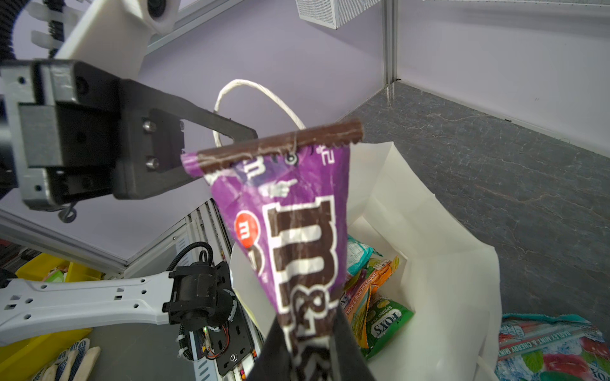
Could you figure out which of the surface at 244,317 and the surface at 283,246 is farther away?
the surface at 244,317
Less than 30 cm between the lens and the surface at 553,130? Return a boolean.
false
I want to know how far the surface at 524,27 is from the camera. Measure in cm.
41.5 cm
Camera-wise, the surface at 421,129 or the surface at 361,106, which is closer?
the surface at 421,129
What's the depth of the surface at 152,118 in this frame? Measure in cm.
12.3 cm
